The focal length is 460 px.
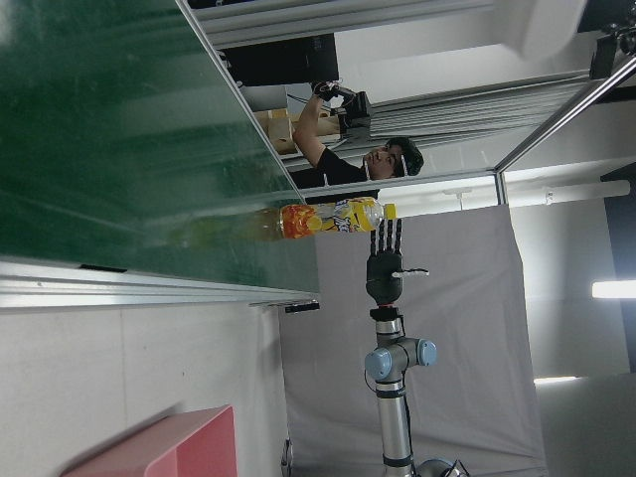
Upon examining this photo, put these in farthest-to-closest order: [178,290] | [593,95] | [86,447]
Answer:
1. [593,95]
2. [86,447]
3. [178,290]

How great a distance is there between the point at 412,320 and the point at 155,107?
1.552 metres

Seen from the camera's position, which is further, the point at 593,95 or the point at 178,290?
the point at 593,95

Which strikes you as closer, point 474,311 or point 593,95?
point 593,95

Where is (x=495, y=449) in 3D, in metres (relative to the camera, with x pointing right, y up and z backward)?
(0.639, -0.769, -1.663)

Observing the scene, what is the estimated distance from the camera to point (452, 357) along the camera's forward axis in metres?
1.717

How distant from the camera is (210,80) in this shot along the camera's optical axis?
48.5cm

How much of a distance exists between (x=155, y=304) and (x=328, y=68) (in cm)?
124.4

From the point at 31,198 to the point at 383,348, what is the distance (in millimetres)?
1185

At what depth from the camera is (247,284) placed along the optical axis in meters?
0.566

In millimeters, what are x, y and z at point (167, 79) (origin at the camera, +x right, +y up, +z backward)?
(-121, 126, -363)

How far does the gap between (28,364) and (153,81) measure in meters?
0.323

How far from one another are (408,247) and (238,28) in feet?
4.185

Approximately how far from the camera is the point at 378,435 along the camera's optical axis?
1.721 metres

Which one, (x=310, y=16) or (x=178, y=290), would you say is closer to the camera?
(x=178, y=290)

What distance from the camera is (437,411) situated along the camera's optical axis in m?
1.697

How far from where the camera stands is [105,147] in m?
0.257

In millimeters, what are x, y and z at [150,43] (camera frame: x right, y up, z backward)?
(-124, 143, -337)

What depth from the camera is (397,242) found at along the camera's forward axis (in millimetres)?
1440

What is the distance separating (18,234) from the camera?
18.6 cm

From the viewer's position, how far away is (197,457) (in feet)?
2.504

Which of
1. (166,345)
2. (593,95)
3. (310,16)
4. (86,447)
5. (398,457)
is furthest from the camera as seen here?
(398,457)

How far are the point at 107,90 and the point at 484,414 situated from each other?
69.06 inches
